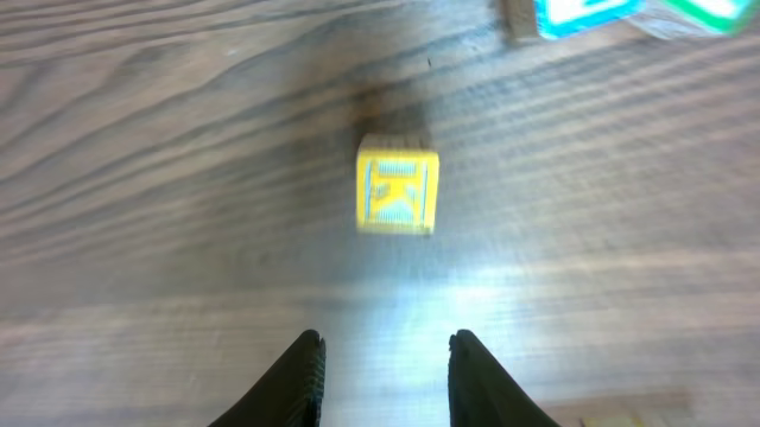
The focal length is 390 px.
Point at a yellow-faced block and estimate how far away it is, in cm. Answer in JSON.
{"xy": [397, 172], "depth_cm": 13.9}
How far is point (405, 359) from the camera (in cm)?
21.2
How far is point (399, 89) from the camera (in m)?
0.158
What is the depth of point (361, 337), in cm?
20.7
